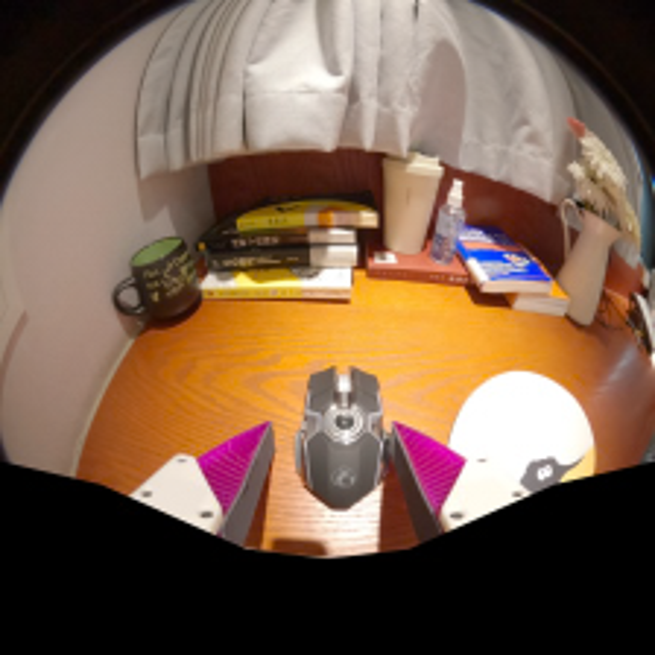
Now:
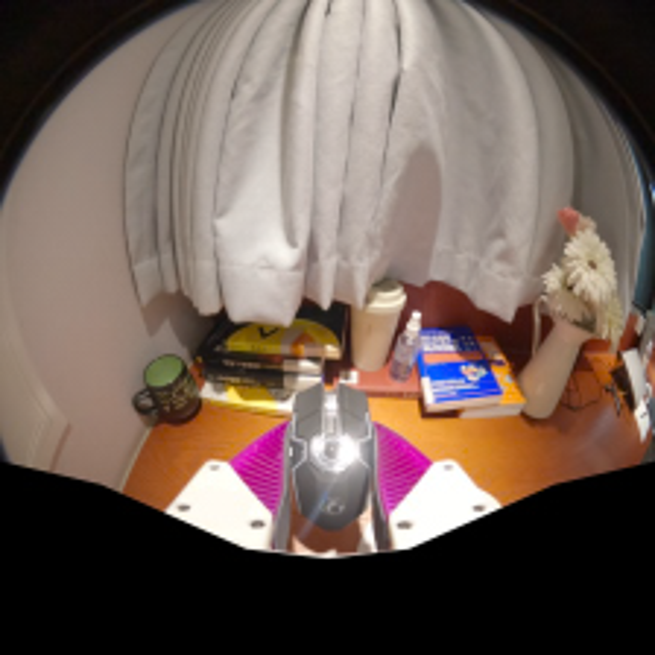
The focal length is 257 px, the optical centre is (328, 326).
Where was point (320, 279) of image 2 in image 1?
[361, 116]
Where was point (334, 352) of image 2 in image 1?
[371, 219]
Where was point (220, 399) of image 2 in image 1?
[227, 286]
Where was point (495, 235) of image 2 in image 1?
[520, 124]
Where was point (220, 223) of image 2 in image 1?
[253, 68]
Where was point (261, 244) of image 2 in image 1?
[300, 76]
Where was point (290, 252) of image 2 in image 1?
[334, 79]
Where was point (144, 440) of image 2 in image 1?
[123, 354]
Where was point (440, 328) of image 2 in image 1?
[471, 226]
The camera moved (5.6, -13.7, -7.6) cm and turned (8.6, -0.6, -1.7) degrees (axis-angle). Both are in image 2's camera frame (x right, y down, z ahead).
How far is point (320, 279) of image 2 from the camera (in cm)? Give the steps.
Same point in image 1: (361, 116)
Lens distortion: too large to triangulate
Estimated depth ≈ 31.8 cm
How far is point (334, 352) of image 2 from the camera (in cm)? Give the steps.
Same point in image 1: (371, 219)
Lens distortion: too large to triangulate
Estimated depth ≈ 42.0 cm
